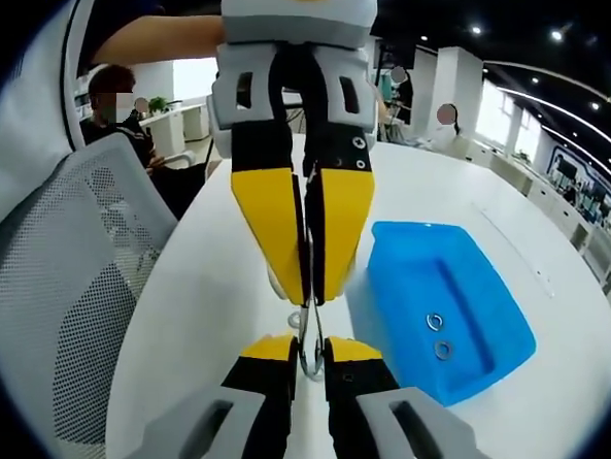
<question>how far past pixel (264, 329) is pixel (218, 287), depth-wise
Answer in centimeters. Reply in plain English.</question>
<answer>by 3.0 cm</answer>
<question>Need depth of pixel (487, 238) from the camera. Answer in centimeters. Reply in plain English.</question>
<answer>I'd estimate 29.0 cm.</answer>
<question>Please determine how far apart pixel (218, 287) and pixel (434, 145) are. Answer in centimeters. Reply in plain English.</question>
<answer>About 224.5 cm.</answer>
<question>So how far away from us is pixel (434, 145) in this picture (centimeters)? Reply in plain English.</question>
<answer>Somewhere near 176.0 cm.</answer>
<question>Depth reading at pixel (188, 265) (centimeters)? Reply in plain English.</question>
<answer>Around 20.9 cm.</answer>
